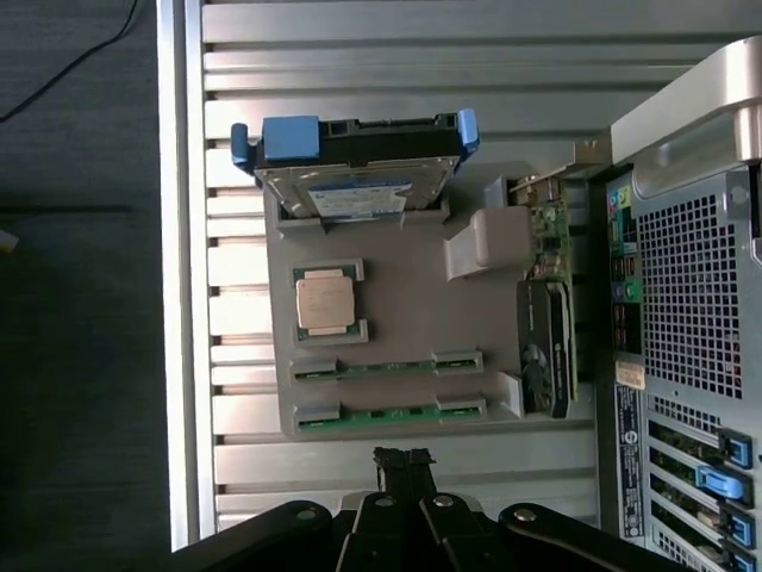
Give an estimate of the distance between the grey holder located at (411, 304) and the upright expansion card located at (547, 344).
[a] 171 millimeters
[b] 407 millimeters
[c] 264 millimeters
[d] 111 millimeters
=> d
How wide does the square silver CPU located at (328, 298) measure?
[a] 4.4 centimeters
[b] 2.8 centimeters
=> a
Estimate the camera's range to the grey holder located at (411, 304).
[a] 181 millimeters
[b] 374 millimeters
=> b
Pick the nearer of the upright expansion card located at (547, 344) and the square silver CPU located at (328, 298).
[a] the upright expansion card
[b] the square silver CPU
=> a
